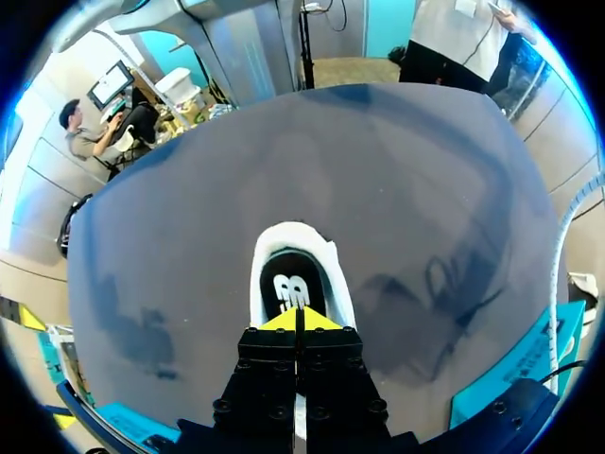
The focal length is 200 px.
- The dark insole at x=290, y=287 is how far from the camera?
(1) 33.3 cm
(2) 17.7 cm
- 2
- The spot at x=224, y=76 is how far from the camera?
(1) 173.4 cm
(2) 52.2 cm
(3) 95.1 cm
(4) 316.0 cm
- 2
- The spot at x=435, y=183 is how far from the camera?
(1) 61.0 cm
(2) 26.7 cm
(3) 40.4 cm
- 2
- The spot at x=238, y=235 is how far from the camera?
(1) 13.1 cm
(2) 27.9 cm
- 2
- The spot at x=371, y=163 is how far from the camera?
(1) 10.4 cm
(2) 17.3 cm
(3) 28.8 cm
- 3
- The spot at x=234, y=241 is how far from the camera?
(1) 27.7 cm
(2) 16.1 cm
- 1
